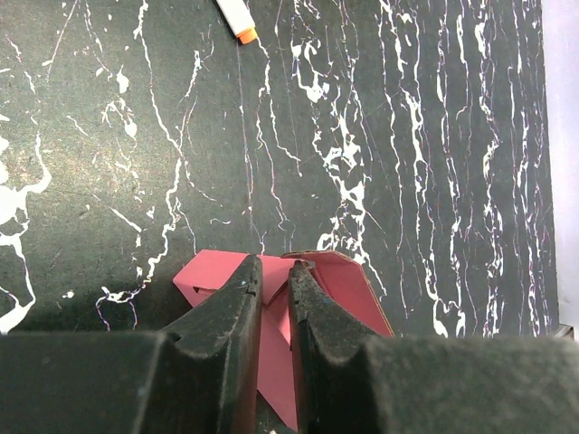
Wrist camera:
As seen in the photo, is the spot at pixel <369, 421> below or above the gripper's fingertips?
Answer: below
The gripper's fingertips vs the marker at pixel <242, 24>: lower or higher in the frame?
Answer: lower
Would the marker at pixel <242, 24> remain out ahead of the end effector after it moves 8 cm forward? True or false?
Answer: true
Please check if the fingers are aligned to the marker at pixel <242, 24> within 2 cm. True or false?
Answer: false
